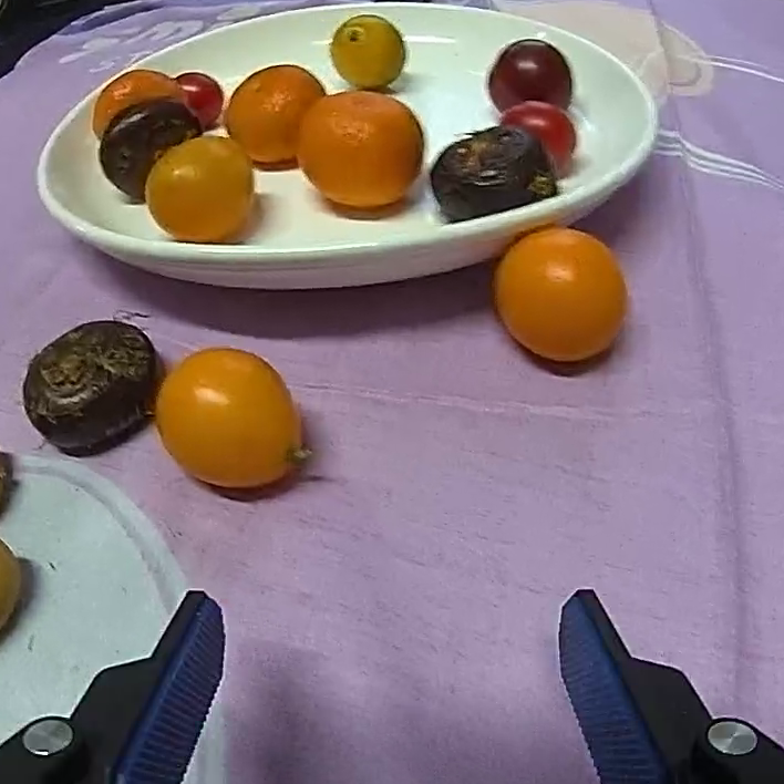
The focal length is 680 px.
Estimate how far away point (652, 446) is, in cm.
17.3
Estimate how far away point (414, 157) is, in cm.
22.0
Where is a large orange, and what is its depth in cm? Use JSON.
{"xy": [264, 112], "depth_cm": 24.4}
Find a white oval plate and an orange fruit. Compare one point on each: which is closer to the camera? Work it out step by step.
White oval plate: pixel (614, 112), depth ~ 25.4 cm
Orange fruit: pixel (558, 282), depth ~ 17.7 cm
Depths: 17.7 < 25.4
Closer to the camera: orange fruit
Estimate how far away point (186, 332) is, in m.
0.21
